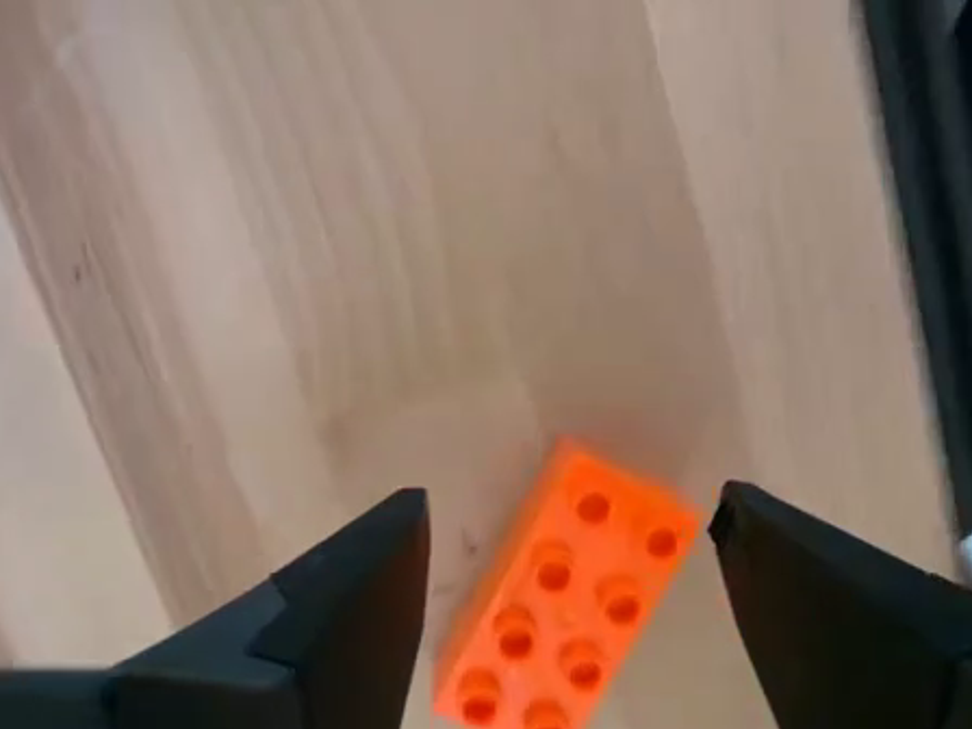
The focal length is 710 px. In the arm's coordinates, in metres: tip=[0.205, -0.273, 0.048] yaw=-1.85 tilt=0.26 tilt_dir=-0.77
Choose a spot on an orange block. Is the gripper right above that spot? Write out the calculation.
Orange block: at (558, 608)
Where the gripper would land: (526, 453)
Offset right in the picture: about 0.003 m
Offset up in the picture: about -0.028 m
Picture right, in the arm's axes = (cos(yaw), sin(yaw)) = (cos(-1.85), sin(-1.85)) = (-0.276, -0.961)
Picture up, in the arm's axes = (-sin(yaw), cos(yaw)) = (0.961, -0.276)
Move = offset right * picture right + offset up * picture up = 0.003 * (-0.276, -0.961) + (-0.028) * (0.961, -0.276) = (-0.028, 0.005) m
Target = tip + move = (0.205, -0.273) + (-0.028, 0.005) = (0.177, -0.268) m
Distance to move = sqrt((-0.028)^2 + 0.005^2) = 0.028 m
Lined up (within 0.02 m)? 0.028 >= 0.02, so no
